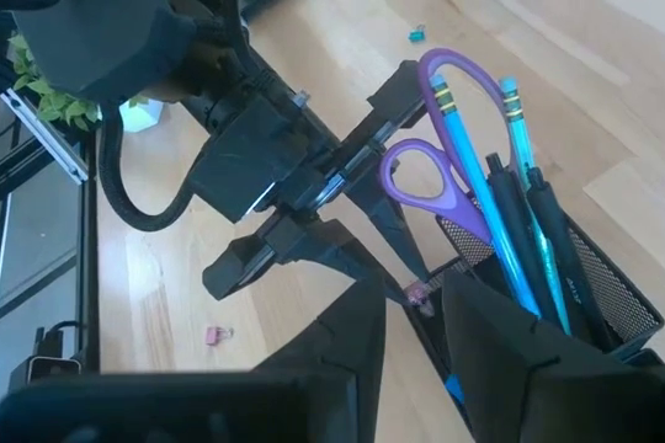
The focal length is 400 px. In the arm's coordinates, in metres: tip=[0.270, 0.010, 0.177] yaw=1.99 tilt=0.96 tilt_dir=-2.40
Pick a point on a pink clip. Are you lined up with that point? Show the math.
Pink clip: at (216, 334)
Going straight down, the gripper lands at: (519, 383)
Offset right in the image ≈ -0.256 m
Offset up in the image ≈ 0.054 m
Image right, in the arm's axes = (cos(yaw), sin(yaw)) = (cos(1.99), sin(1.99)) = (-0.407, 0.913)
Image up, in the arm's axes = (-sin(yaw), cos(yaw)) = (-0.913, -0.407)
Move = offset right * image right + offset up * image up = -0.256 * (-0.407, 0.913) + 0.054 * (-0.913, -0.407) = (0.055, -0.256) m
Goal = tip + move = (0.270, 0.010) + (0.055, -0.256) = (0.325, -0.246) m
Distance to move = sqrt(0.055^2 + (-0.256)^2) = 0.262 m
Lined up (within 0.02 m)? 0.262 >= 0.02, so no
